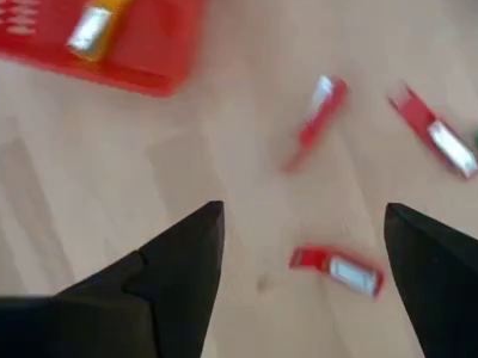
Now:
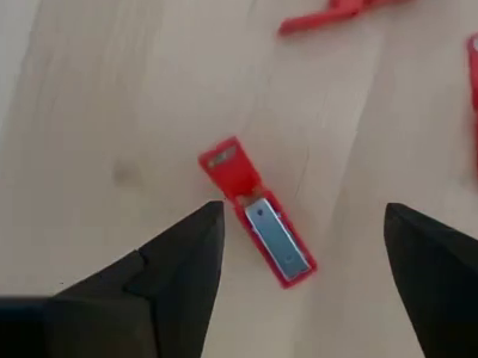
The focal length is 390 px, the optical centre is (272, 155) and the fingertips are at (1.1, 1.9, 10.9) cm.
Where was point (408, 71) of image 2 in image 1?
[367, 143]
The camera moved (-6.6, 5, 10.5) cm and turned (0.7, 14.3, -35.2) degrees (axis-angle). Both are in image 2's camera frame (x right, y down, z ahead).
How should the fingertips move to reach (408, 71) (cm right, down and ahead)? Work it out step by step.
In image 1: (367, 143)
Lens distortion: small
Without the rotation = (367, 143) rotated by (-0.7, -14.3, 35.2) degrees = (262, 175)
Parallax in x = 262 − 408 = -146 px
Pixels from centre = 262 − 272 = -10 px
Depth = (focal length × move right − pixels from centre × move ahead) / parallax = (390 × (-6.6) − (-10) × 10.5) / (-146) = (-2574 − (-105)) / (-146) = -2469 / (-146) = 16.9 cm
Right of the camera = (x − centre x) × depth / focal length = (408 − 272) × 16.9 / 390 = 5.9 cm
Down from the camera = (y − centre y) × depth / focal length = (71 − 155) × 16.9 / 390 = -3.6 cm
Offset = (right, down, depth) − fingertips = (5.9, -3.6, 16.9) − (1.1, 1.9, 10.9) = (4.8, -5.5, 6.0) cm
Would the fingertips close on that exact spot? no
